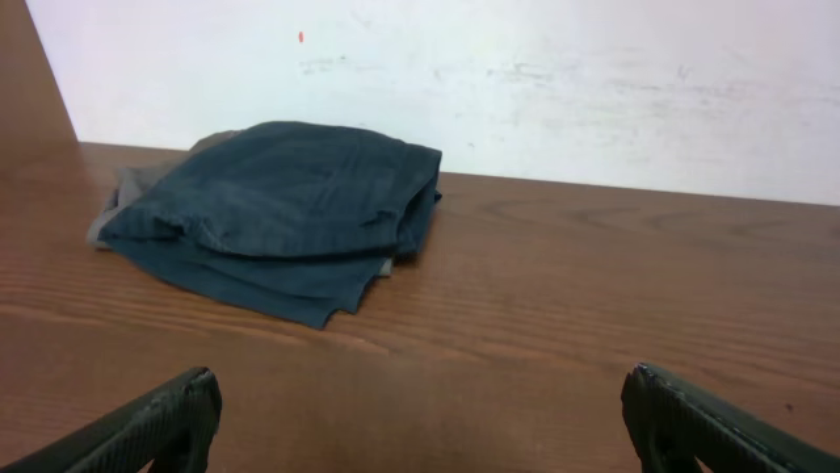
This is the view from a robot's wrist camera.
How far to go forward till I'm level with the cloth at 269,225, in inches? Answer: 10.1
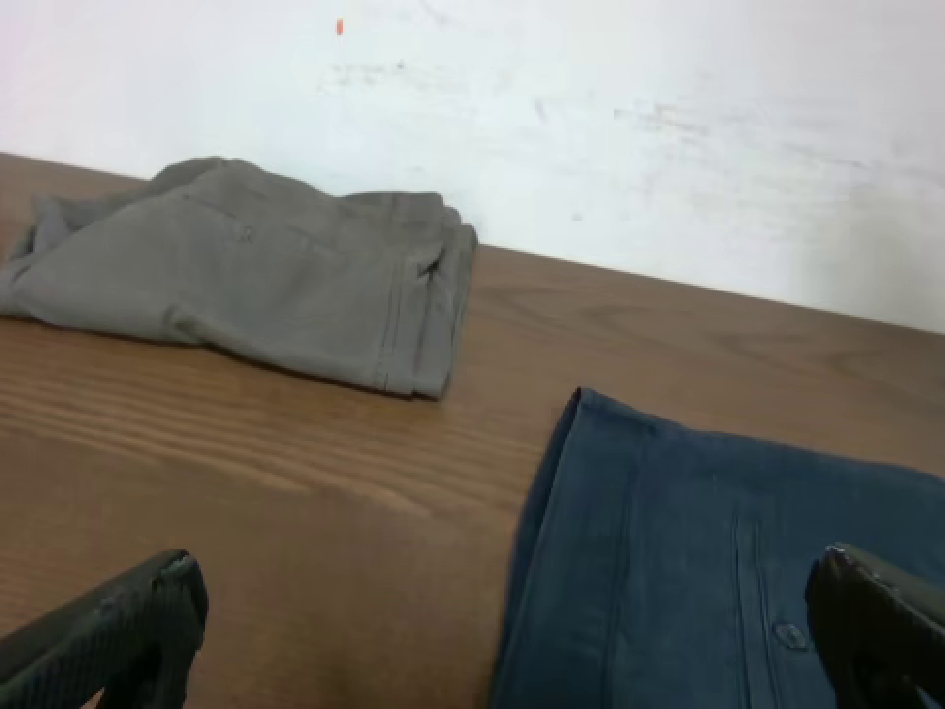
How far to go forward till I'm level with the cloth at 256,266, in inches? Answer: 13.5
